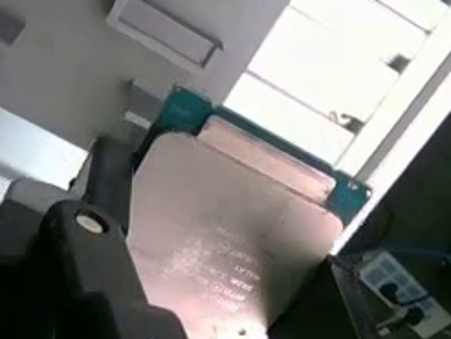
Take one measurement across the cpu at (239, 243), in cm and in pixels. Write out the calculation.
Real span ~ 4.1 cm
Edge pixels: (134, 181), (303, 280)
Span in pixels = sqrt((303 - 134)**2 + (280 - 181)**2) = 196 px
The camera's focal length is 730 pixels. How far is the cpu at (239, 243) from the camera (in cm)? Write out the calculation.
Depth = focal length * real span / span in pixels = 730 * 4.1 / 196 = 15.3 cm
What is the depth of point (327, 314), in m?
0.140
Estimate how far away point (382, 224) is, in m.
1.360
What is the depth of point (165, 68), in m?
0.377
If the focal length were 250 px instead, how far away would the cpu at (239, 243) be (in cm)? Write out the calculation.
Depth = focal length * real span / span in pixels = 250 * 4.1 / 196 = 5.2 cm
